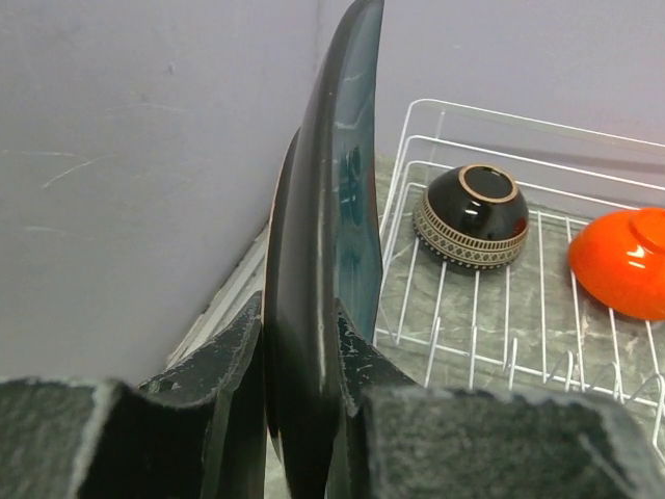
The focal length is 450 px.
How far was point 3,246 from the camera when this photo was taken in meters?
0.219

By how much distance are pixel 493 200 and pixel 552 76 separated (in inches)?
5.56

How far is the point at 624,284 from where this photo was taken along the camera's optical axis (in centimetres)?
39.6

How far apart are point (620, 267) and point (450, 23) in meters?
0.273

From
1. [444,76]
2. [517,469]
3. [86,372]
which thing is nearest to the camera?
[517,469]

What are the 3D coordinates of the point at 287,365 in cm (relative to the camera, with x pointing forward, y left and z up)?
(8.8, 0.9, -2.3)

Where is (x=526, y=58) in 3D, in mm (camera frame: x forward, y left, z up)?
(427, -183, 180)

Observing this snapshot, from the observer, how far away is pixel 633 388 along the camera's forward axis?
1.265ft

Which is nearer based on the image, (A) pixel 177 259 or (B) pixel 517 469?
(B) pixel 517 469

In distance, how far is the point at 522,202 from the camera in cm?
41.4

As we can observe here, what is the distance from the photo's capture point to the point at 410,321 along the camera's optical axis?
41.2cm

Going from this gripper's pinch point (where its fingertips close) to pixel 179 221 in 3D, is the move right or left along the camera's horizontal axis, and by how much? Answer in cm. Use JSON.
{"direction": "left", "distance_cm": 11.4}

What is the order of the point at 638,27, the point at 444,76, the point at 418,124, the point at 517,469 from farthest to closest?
the point at 418,124 > the point at 444,76 > the point at 638,27 > the point at 517,469

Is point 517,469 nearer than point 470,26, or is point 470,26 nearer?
point 517,469

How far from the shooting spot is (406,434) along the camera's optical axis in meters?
0.033

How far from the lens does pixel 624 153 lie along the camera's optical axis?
44.7 cm

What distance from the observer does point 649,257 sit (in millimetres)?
387

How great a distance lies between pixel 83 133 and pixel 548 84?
40.6cm

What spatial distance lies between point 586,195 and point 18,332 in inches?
20.34

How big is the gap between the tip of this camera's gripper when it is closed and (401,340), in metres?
0.268

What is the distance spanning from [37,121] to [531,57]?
409 millimetres

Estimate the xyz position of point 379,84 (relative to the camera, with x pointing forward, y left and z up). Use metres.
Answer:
(0.505, -0.053, 0.184)

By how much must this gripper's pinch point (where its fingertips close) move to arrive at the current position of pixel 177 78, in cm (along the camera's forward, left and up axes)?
(15.2, 9.5, 13.4)

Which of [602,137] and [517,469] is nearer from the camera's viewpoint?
[517,469]

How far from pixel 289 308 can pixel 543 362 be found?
360 millimetres

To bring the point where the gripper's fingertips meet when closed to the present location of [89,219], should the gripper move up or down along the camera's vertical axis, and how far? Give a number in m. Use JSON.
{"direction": "up", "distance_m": 0.036}

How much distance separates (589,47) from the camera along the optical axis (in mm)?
400
